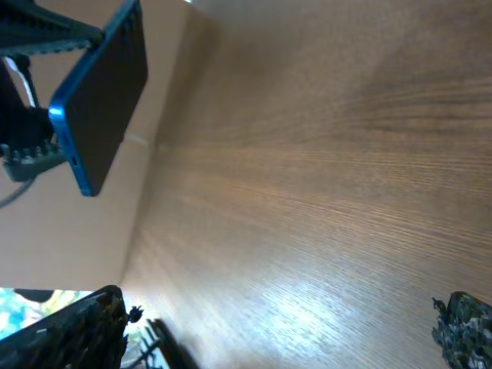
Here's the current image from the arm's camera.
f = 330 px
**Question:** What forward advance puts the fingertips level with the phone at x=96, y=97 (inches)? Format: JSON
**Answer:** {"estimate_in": 5.3}

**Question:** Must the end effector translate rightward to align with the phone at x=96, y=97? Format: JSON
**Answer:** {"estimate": false}

